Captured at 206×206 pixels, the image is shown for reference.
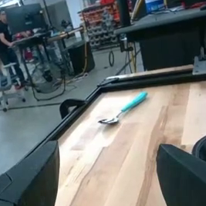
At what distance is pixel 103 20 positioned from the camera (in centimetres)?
500.5

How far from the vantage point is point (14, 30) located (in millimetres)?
3574

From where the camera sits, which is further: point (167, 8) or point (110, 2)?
point (110, 2)

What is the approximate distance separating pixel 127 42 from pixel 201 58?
1.538 ft

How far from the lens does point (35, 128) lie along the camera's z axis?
2865mm

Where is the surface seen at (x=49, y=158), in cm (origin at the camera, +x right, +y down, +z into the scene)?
(-1.8, 1.9, 8.4)

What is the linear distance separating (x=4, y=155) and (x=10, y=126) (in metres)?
0.782

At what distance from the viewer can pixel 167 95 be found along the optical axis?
67.2 cm

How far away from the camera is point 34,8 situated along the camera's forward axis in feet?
12.719

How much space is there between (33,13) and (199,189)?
13.795 ft

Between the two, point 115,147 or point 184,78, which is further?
point 184,78

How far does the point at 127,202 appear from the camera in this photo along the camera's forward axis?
1.127 feet

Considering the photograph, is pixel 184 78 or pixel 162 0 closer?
pixel 184 78

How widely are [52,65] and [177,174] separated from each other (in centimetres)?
424.4

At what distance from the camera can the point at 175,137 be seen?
46.9 cm

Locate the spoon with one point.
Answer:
[123, 110]

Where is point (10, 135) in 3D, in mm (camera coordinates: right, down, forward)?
(-1090, 380, 2850)

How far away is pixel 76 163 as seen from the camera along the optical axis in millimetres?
464
